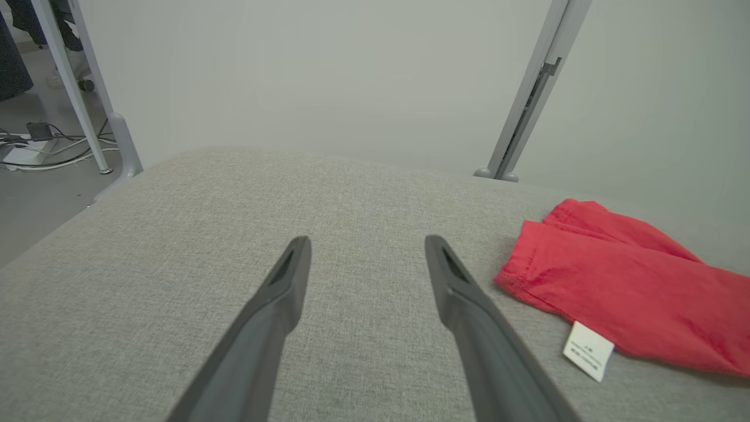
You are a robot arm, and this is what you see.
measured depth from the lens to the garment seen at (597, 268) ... 21 cm
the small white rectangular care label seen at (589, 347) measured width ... 3 cm
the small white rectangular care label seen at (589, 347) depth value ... 18 cm
